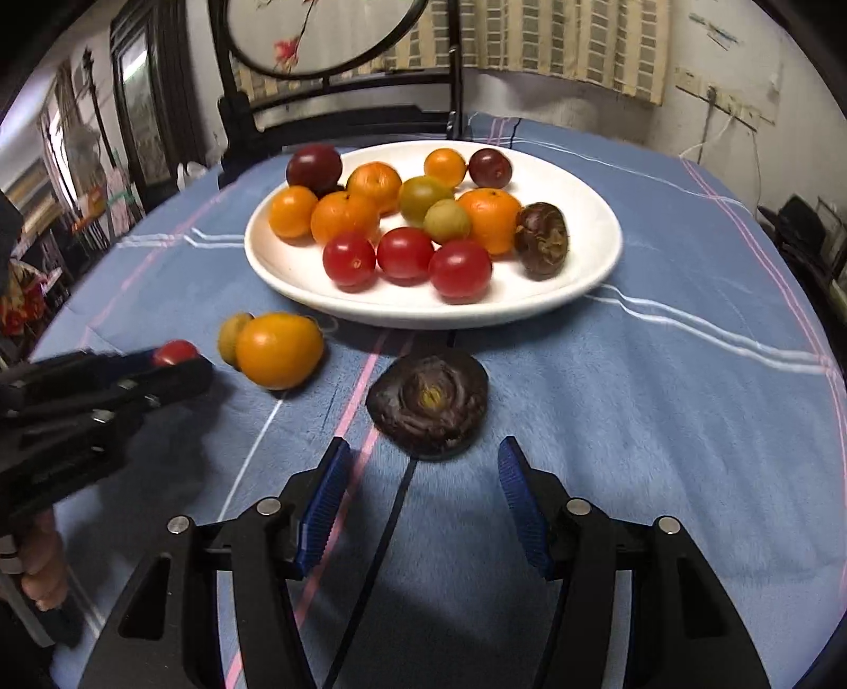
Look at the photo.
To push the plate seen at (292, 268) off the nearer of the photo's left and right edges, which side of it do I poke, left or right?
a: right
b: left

a

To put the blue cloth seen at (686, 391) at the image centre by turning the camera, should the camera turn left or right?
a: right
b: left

a

